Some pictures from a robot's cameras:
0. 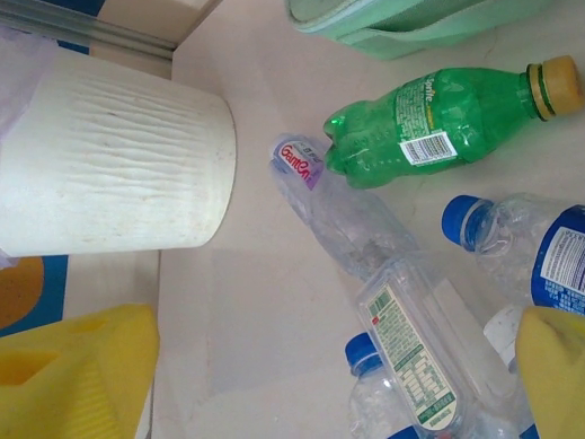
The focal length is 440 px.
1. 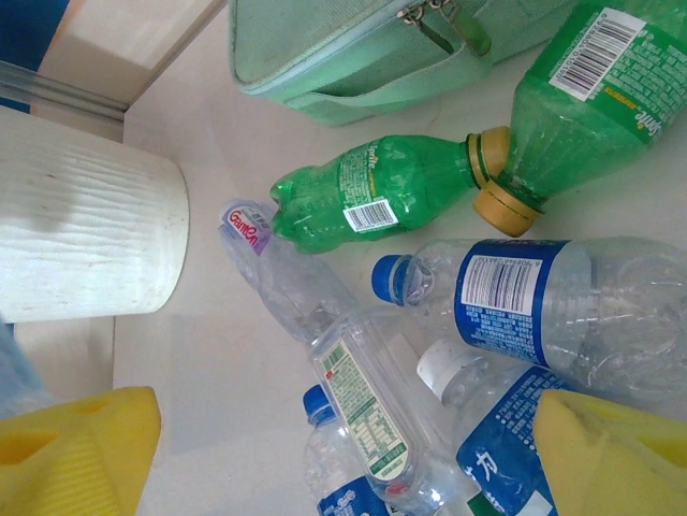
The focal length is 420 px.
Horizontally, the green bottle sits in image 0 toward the right.
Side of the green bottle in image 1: right.
